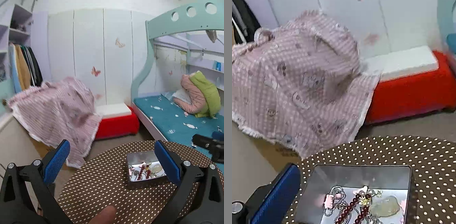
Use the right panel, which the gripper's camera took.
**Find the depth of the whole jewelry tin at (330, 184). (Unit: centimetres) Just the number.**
32

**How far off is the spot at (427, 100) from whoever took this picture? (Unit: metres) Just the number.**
1.23

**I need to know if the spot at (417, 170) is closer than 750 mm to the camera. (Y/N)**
Y

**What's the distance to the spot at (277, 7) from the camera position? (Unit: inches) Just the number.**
52

